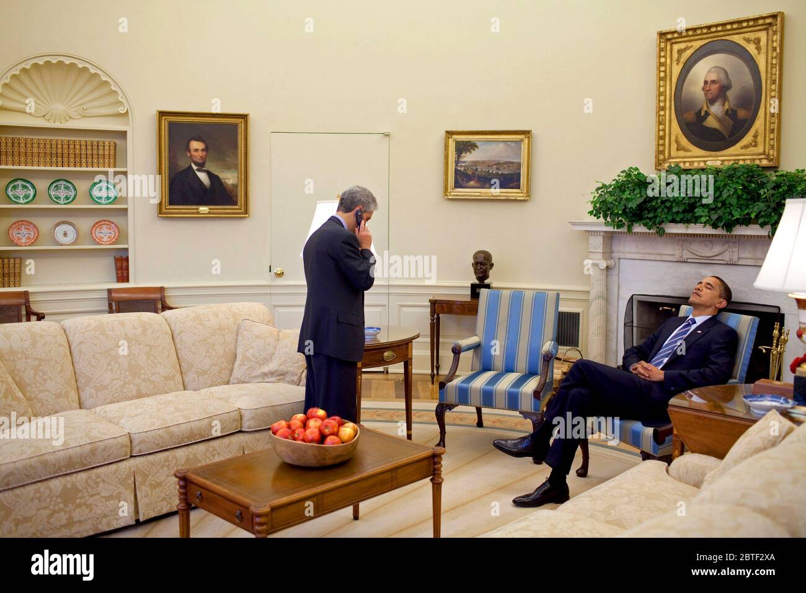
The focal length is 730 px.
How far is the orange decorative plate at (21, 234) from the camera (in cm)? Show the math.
Opposite edges: (7, 233), (39, 233)
Real size ≈ 28.7 cm
Apparent size = 39 - 7 = 32 px
Depth = focal length × real size / apparent size = 730 × 28.7 / 32 = 654.7 cm
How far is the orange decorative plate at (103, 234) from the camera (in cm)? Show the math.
Opposite edges: (90, 232), (119, 232)
Real size ≈ 28.4 cm
Apparent size = 119 - 90 = 29 px
Depth = focal length × real size / apparent size = 730 × 28.4 / 29 = 714.9 cm
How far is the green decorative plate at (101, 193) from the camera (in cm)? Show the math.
Opposite edges: (88, 192), (118, 192)
Real size ≈ 28.1 cm
Apparent size = 118 - 88 = 30 px
Depth = focal length × real size / apparent size = 730 × 28.1 / 30 = 683.8 cm
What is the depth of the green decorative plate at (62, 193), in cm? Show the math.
Opposite edges: (47, 192), (77, 192)
Real size ≈ 28.6 cm
Apparent size = 77 - 47 = 30 px
Depth = focal length × real size / apparent size = 730 × 28.6 / 30 = 695.9 cm
